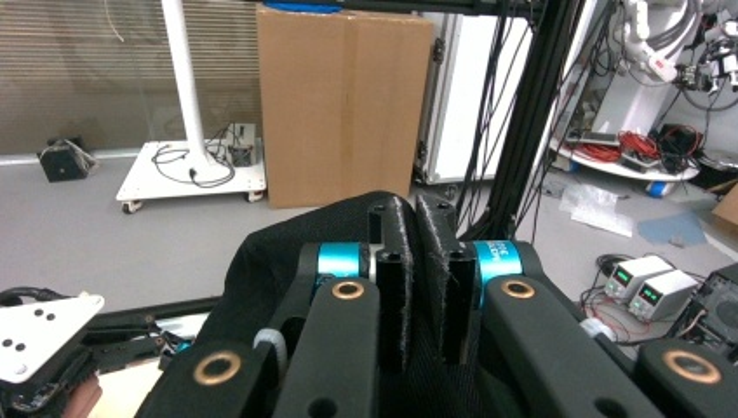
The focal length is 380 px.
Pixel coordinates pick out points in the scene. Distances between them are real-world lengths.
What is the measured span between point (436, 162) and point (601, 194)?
114.1 centimetres

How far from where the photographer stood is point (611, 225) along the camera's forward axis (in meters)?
2.012

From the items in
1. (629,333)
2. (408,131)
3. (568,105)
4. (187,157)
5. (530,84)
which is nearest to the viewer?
(530,84)

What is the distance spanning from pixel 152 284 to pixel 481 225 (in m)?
1.252

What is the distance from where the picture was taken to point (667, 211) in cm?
219.3

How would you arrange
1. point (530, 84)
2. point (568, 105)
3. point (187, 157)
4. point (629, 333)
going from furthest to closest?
1. point (568, 105)
2. point (187, 157)
3. point (629, 333)
4. point (530, 84)

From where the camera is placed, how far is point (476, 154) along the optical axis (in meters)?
1.098

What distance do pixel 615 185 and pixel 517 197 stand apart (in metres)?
1.578

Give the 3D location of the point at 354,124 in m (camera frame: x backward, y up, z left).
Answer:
(-1.784, 0.395, 0.069)

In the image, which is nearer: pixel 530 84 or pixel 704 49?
pixel 530 84

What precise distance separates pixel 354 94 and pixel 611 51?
5.903 ft

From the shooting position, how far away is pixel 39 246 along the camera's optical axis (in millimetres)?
1560

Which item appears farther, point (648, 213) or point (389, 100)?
point (648, 213)

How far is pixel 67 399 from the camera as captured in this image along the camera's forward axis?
26.4 cm

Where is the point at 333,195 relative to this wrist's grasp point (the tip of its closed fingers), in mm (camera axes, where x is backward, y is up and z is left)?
(-1860, 72, 194)

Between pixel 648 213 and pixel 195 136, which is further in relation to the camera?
pixel 648 213

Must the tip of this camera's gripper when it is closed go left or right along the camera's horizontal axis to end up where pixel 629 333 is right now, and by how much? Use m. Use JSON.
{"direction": "right", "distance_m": 0.935}

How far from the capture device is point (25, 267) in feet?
4.771

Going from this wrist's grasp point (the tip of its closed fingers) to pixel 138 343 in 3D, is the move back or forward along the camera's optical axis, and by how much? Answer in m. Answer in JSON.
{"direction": "forward", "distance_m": 0.189}

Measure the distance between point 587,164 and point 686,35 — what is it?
0.864 meters

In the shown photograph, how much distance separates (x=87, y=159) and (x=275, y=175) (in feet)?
3.706

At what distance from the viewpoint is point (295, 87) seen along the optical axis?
1.638 meters

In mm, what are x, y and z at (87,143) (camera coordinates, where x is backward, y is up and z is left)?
(-2154, 372, 1611)

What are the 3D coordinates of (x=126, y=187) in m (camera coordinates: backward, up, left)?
(-1.828, 0.104, 1.179)

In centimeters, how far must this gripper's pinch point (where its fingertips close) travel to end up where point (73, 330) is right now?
23.6

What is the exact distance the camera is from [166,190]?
182.9 cm

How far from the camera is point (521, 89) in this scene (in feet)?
3.713
